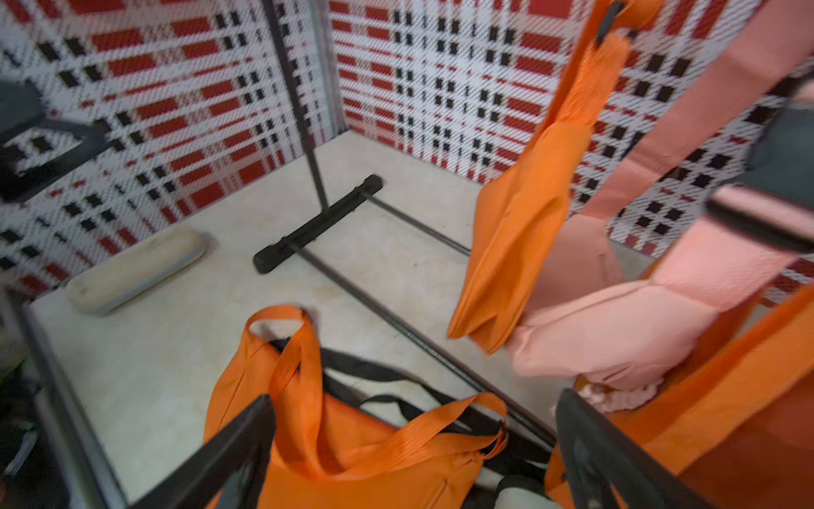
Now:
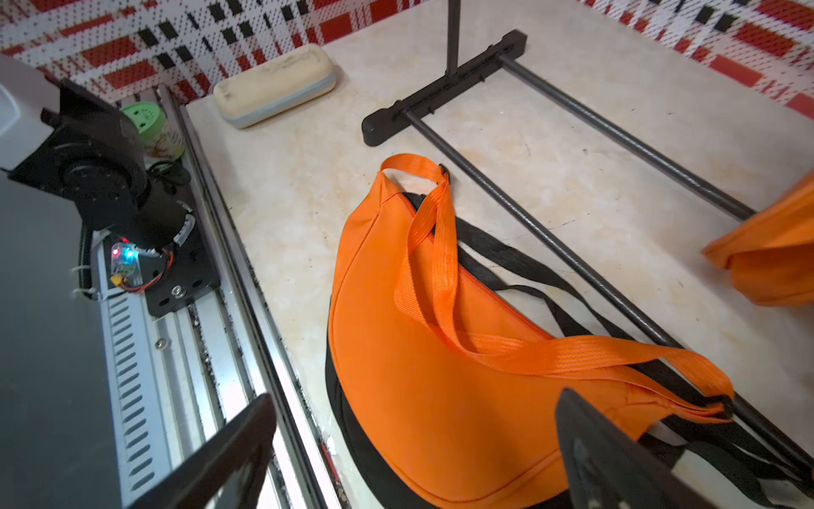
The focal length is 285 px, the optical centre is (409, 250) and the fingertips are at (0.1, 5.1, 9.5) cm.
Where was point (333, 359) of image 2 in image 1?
out of view
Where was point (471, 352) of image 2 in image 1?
[334, 474]
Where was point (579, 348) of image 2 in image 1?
[414, 430]
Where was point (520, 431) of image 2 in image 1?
out of view
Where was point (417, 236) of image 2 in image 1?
[282, 381]
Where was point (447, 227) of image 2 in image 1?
[312, 360]
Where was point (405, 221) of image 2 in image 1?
[270, 369]
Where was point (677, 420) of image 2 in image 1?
[491, 461]
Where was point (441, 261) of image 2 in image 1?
[307, 395]
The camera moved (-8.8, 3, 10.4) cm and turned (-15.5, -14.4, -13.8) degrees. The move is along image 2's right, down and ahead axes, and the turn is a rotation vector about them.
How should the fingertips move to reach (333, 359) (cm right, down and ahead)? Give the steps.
In image 1: out of view, so can't triangulate
Depth ≈ 24.5 cm
Right of the camera ≈ -6.5 cm
Down from the camera ≈ 8.7 cm
From the fingertips = (right, down, depth) - fingertips = (-6.5, 8.7, 24.5) - (0.1, 5.1, 9.5) = (-6.6, 3.6, 15.0) cm
Between the fingers? no
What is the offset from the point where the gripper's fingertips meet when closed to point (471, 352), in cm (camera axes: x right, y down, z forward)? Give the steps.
In image 1: (334, 474)
Lens distortion: small
Without the rotation = (334, 474) rotated by (15.5, 14.4, 13.8) degrees = (379, 351)
Parallax in x = 379 - 471 = -92 px
Pixels from centre = 379 - 409 = -30 px
Depth = (focal length · move right - pixels from centre · move ahead) / parallax = (285 · (-8.8) - (-30) · 10.4) / (-92) = (-2508 - (-312)) / (-92) = -2196 / (-92) = 23.9 cm
Right of the camera ≈ 5.2 cm
Down from the camera ≈ 8.0 cm
From the fingertips = (right, down, depth) - fingertips = (5.2, 8.0, 23.9) - (0.1, 5.1, 9.5) = (5.1, 2.9, 14.4) cm
Between the fingers? no
